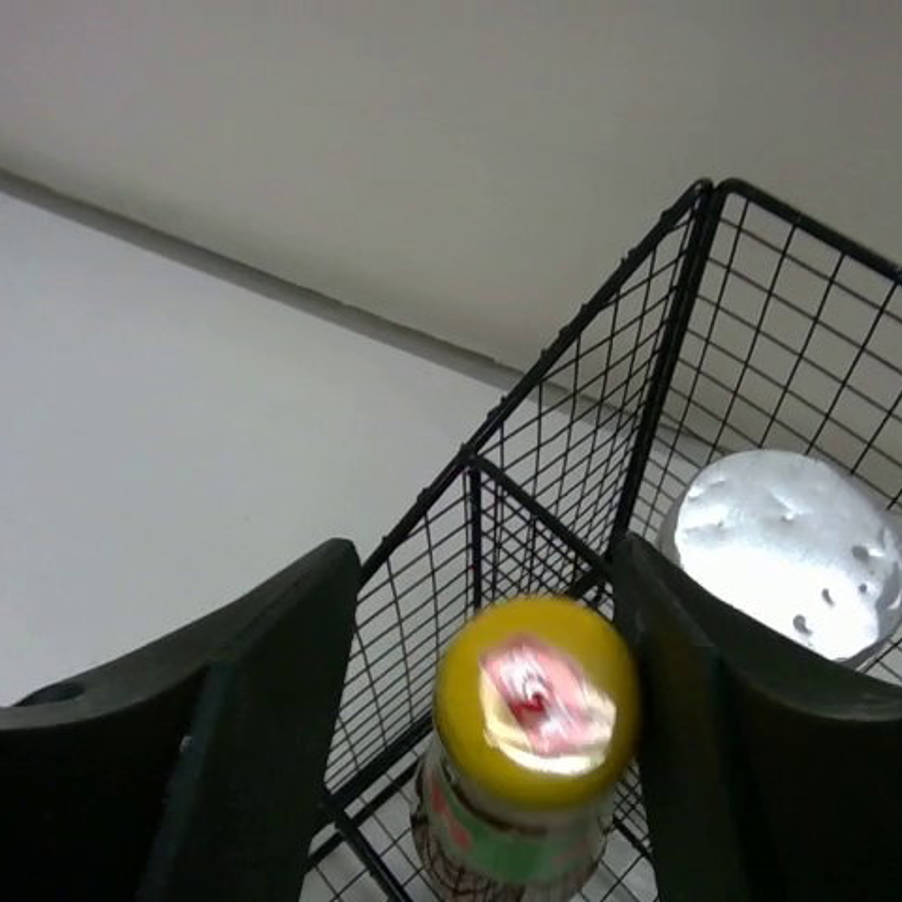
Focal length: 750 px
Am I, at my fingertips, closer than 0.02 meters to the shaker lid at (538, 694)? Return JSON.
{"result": false}
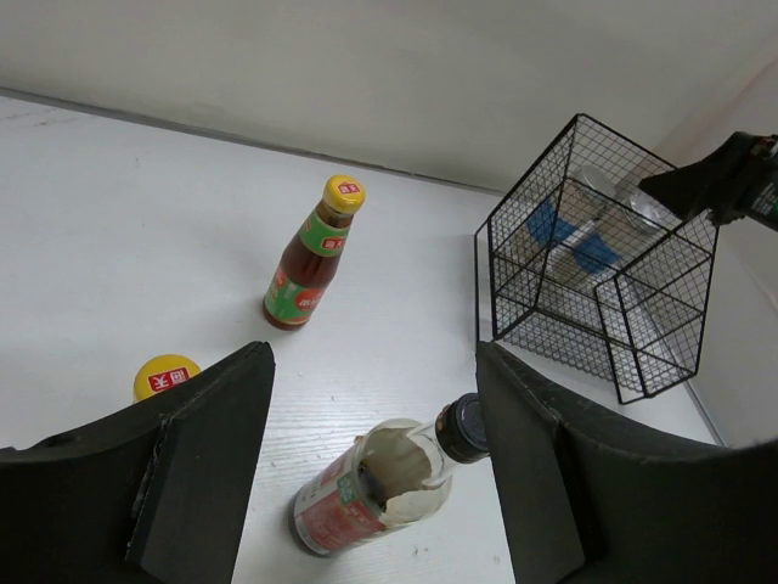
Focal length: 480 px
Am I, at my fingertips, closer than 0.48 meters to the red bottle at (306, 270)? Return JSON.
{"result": true}
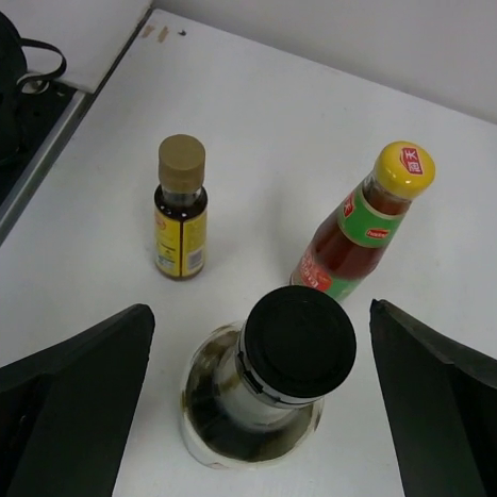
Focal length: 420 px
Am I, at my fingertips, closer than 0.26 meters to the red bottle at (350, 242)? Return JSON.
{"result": true}
